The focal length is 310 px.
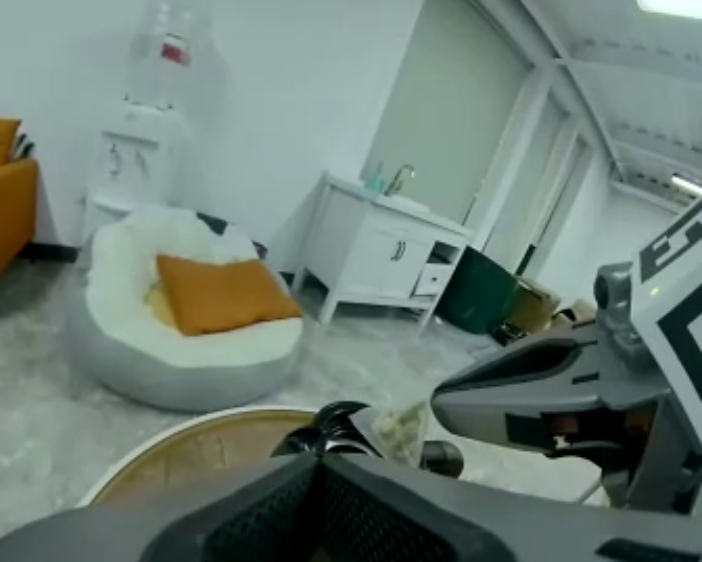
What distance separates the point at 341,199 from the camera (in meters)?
1.772

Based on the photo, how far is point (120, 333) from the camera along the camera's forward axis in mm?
730

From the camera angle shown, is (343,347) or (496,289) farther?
(496,289)

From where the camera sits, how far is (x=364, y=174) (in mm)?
2079

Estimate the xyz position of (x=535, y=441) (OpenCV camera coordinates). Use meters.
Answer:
(0.092, 0.077, 0.134)

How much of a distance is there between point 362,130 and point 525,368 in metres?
1.972

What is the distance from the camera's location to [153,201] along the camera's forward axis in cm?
113.3

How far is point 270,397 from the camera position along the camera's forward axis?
109.9 cm

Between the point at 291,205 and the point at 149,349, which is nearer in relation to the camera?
the point at 149,349

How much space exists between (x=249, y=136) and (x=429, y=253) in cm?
127.6

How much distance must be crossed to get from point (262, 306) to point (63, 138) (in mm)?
1246

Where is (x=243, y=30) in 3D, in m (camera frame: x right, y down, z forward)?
(-0.497, -1.251, 1.280)

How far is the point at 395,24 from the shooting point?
1.656m

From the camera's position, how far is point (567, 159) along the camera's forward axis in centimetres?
330.3

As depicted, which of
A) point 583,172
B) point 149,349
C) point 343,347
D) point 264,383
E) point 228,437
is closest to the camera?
point 228,437

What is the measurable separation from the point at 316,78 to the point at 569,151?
3218 millimetres

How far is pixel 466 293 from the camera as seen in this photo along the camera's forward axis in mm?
2553

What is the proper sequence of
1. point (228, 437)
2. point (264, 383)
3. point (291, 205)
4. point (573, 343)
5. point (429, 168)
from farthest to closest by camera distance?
point (429, 168)
point (291, 205)
point (264, 383)
point (228, 437)
point (573, 343)

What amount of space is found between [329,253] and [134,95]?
1.250 metres

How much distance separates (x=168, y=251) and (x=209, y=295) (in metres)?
0.272

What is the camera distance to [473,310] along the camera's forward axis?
8.461 feet

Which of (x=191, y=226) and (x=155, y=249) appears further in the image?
(x=191, y=226)

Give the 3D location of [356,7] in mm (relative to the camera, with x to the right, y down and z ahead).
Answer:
(65, -1555, 1495)
